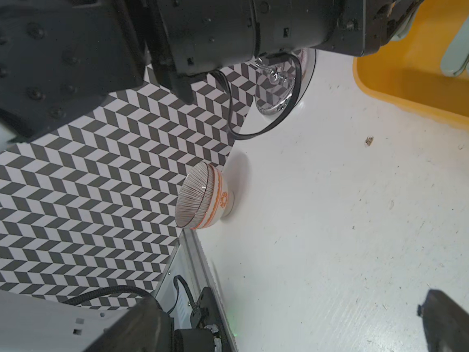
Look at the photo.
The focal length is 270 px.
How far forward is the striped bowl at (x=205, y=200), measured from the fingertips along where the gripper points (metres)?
0.30
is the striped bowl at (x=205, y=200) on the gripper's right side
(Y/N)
N
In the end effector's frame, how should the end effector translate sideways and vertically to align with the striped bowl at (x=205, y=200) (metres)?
0.11 left, 0.17 down
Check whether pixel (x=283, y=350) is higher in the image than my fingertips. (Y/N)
N
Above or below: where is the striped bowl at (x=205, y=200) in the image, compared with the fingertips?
above
